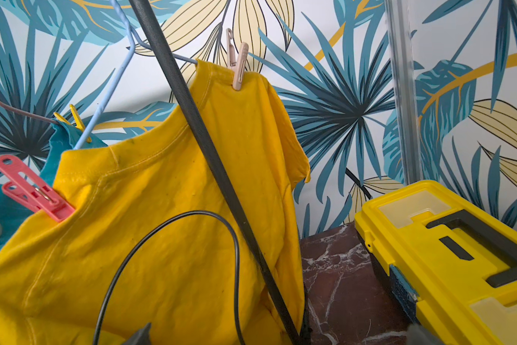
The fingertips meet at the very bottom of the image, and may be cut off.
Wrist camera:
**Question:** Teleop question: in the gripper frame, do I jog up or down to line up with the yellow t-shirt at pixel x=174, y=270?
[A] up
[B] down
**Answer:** [B]

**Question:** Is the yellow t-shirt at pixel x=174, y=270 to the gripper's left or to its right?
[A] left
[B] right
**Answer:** [A]

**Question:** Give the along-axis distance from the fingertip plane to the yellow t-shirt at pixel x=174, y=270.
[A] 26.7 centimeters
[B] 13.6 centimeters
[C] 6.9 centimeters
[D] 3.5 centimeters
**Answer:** [B]

